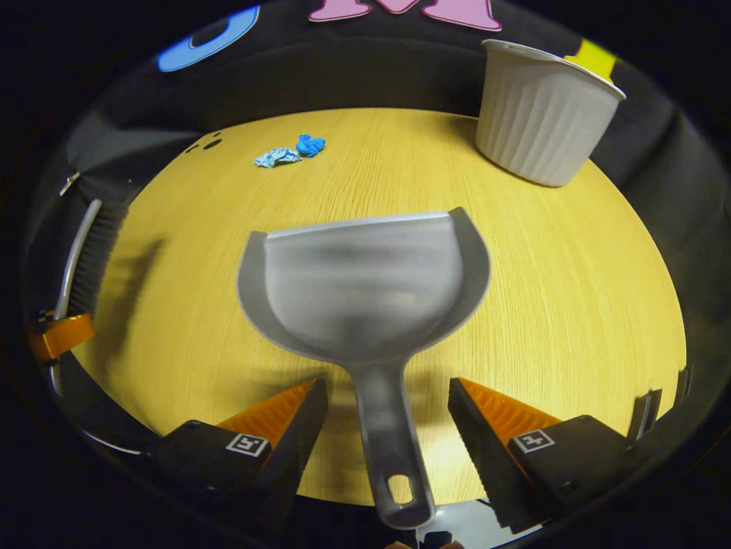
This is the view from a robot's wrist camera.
Input: Range to point [263, 330]? Measure in meters.
Output: 0.149 meters
Input: Seen from the camera, which is farther off, the grey dustpan at pixel [362, 281] or point [461, 396]?
Output: the grey dustpan at pixel [362, 281]
Input: Depth of point [381, 279] from the viewer? Measure in meters.
Output: 0.194 meters
Input: Which sits in front relative to the camera, point [370, 162] or point [334, 100]?
Output: point [370, 162]
Input: Report the depth value at point [260, 152]. Measure in meters.
Output: 0.357 meters
Input: From the camera's point of view, is point [256, 215] more than 0.39 meters away?
Output: no
